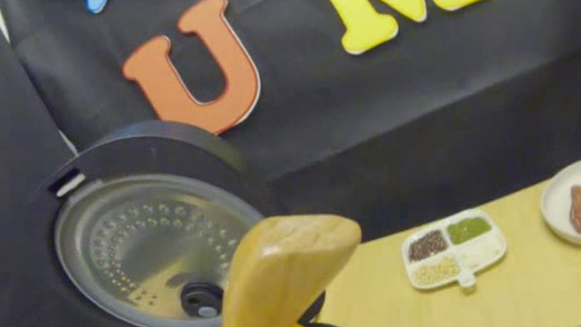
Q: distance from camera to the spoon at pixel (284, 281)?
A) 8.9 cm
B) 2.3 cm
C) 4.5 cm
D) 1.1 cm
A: A)
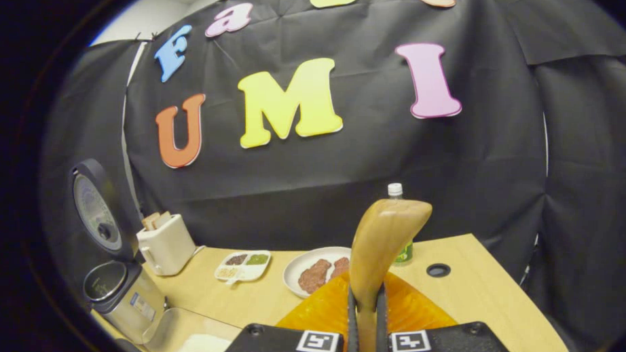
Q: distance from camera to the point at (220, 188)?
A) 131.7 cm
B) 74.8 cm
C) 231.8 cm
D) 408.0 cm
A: B)
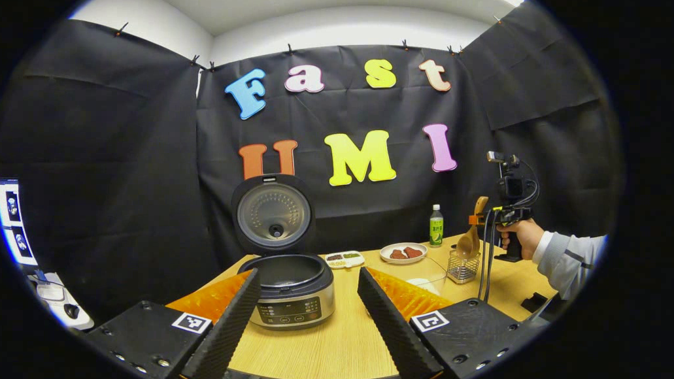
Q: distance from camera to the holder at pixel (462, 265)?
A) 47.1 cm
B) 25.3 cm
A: A)
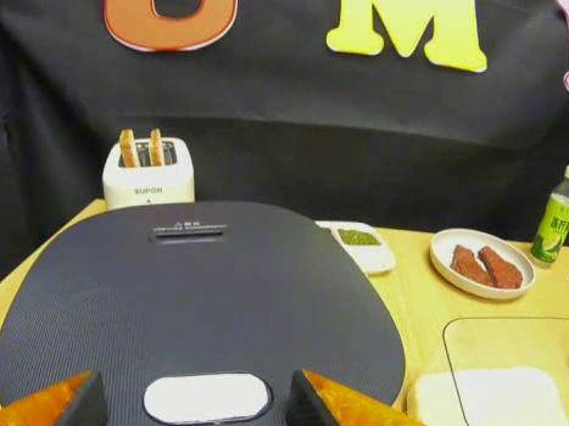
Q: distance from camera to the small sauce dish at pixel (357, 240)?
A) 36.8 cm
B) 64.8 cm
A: B)
